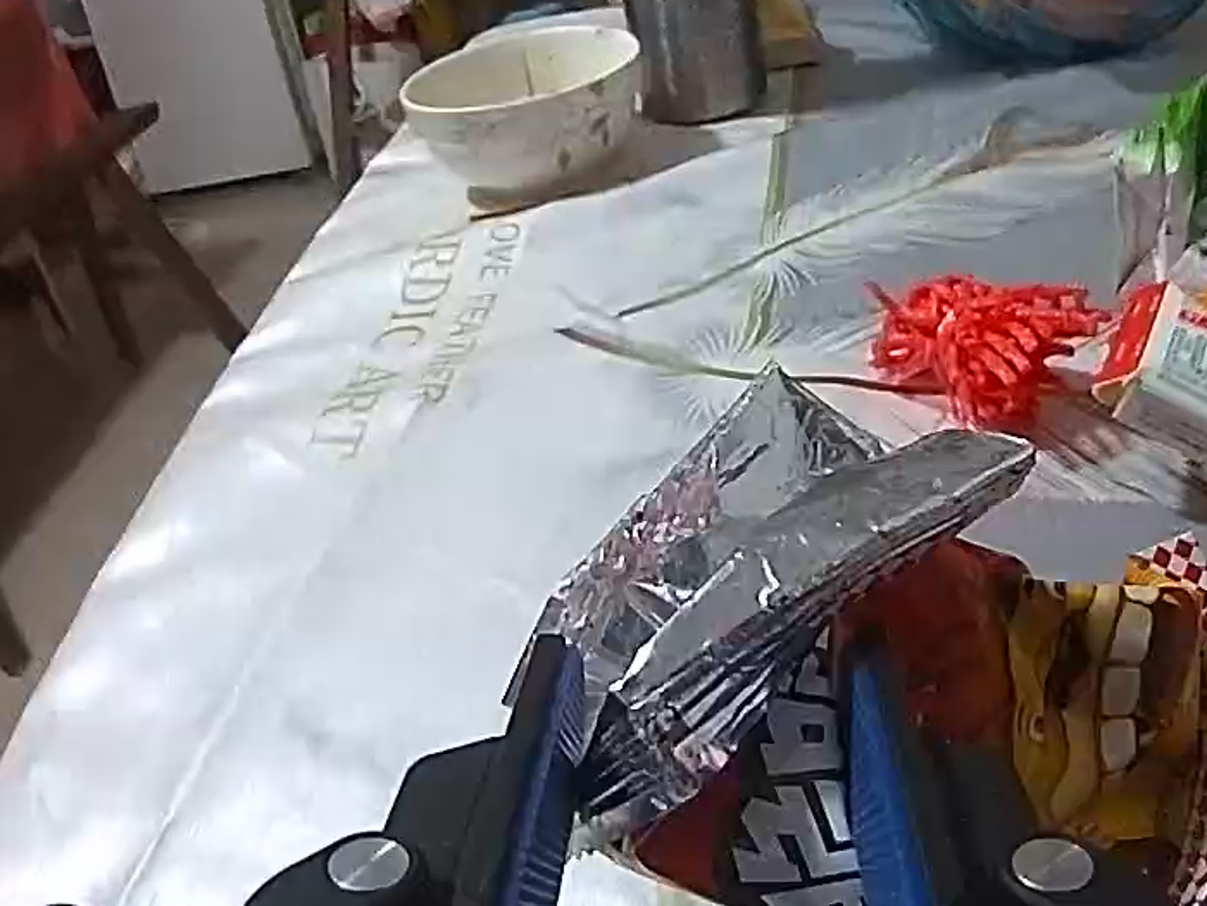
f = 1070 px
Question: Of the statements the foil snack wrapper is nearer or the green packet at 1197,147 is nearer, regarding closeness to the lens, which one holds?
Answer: the foil snack wrapper is nearer

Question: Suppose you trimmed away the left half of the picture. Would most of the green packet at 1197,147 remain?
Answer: yes

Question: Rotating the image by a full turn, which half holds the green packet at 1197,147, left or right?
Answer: right

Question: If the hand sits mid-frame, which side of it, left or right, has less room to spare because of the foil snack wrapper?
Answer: right

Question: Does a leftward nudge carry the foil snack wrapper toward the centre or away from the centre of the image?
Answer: toward the centre

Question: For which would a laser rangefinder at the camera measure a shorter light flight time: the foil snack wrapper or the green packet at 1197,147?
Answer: the foil snack wrapper

